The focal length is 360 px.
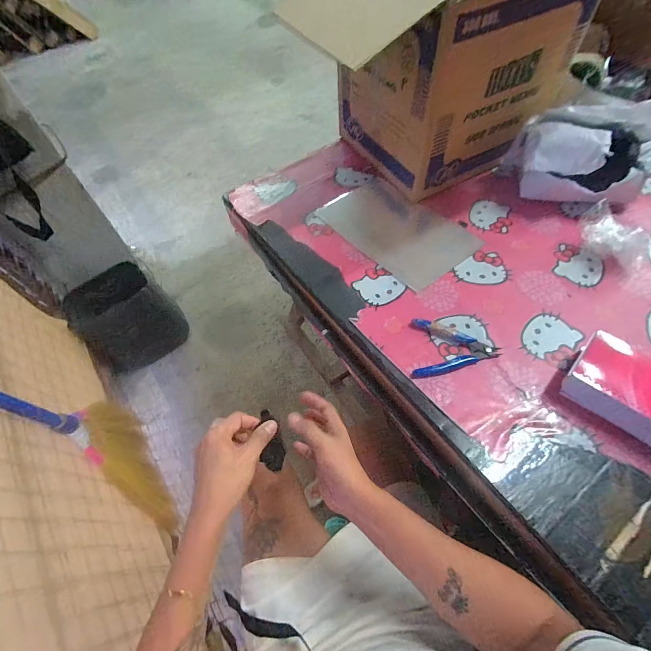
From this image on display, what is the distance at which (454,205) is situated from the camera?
67.4 cm

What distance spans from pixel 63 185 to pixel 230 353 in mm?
825

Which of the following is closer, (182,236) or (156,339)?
(156,339)

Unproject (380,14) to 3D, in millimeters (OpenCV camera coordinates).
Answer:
(80, -448, 520)

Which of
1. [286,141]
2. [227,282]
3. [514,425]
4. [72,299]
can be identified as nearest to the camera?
[514,425]

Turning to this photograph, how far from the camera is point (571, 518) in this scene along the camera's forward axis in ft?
1.283

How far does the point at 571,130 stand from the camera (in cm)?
54.5

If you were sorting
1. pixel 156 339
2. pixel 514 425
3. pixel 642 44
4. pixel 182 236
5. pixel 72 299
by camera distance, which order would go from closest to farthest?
1. pixel 514 425
2. pixel 642 44
3. pixel 72 299
4. pixel 156 339
5. pixel 182 236

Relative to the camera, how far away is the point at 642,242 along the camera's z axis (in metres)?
0.533

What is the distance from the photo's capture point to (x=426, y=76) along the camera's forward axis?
0.513 metres

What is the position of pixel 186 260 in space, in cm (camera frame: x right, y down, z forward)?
(-73.6, -34.6, 191.1)

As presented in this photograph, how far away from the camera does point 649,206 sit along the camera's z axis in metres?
0.632

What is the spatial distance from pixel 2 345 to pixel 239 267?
1145 millimetres

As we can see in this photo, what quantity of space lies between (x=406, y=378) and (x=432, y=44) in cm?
44.6

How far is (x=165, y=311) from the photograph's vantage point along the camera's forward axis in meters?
1.515

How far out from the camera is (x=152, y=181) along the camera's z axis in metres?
2.294

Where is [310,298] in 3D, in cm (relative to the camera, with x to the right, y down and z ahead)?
(-2.5, -4.3, 58.8)

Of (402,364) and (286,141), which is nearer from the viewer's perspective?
(402,364)

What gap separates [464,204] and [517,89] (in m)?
0.187

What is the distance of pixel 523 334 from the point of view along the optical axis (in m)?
0.521

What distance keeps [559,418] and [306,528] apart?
405mm

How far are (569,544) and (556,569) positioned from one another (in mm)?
35
